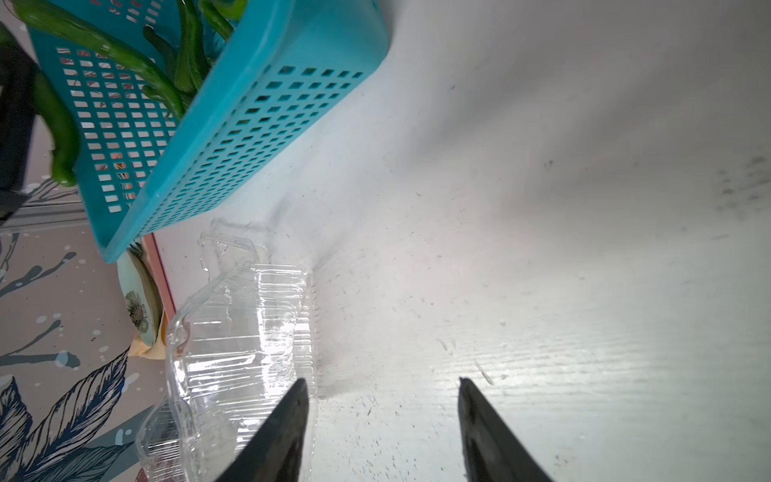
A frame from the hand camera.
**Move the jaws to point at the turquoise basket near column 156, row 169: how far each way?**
It needs 13.0cm left and 5.2cm up.

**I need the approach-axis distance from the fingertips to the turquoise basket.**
The turquoise basket: 9.0cm.

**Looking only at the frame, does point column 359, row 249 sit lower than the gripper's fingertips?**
No.

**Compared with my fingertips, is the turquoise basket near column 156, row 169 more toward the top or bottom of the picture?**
The turquoise basket near column 156, row 169 is nearer the top of the picture than the fingertips.

